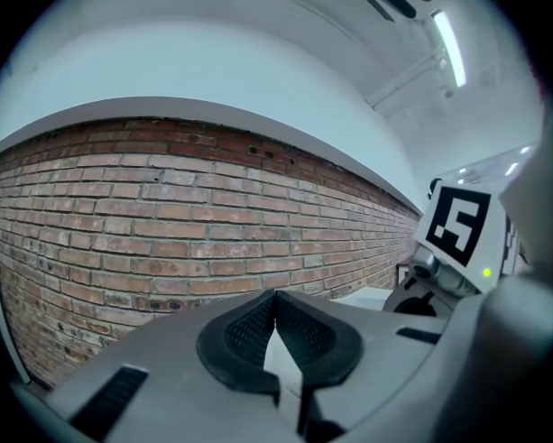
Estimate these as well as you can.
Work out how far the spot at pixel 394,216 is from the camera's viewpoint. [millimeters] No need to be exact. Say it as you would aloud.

One thousand two hundred four millimetres.

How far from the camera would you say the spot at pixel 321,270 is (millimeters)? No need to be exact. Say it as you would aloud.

Six hundred seven millimetres.

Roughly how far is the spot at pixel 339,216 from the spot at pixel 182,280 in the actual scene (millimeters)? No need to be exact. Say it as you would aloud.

Seven hundred seventy-nine millimetres.

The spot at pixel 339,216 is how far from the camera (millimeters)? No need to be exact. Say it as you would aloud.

Seven hundred thirty-one millimetres.

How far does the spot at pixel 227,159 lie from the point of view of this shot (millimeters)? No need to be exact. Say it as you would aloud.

Four hundred ninety millimetres.

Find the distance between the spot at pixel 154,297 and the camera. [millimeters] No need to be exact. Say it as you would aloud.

Three hundred millimetres.

